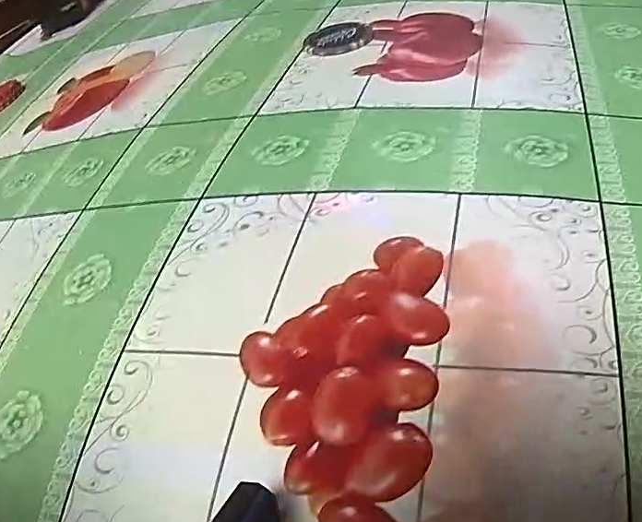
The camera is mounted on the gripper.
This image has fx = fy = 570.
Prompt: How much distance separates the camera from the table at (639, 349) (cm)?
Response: 12.8 centimeters.

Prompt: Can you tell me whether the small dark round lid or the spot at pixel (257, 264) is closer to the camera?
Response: The spot at pixel (257, 264).

